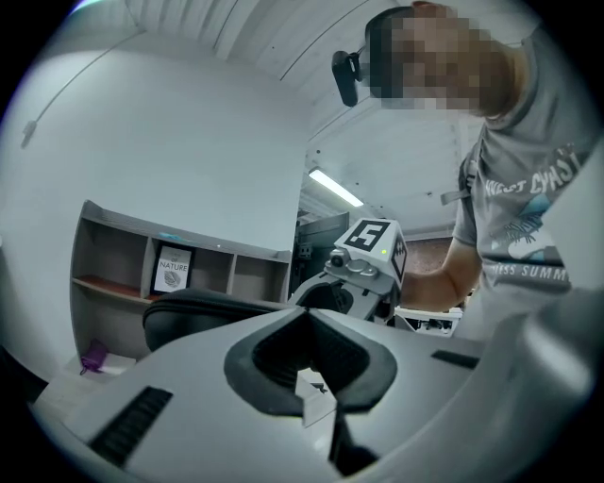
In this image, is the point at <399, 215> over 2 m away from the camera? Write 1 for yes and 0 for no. 1
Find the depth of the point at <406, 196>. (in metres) 2.58
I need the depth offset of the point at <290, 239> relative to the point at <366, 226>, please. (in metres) 0.64
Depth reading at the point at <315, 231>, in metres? 1.26
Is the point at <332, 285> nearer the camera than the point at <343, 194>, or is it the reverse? point at <332, 285>
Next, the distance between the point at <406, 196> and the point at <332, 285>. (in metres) 3.35
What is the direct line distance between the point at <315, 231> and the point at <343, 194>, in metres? 1.22
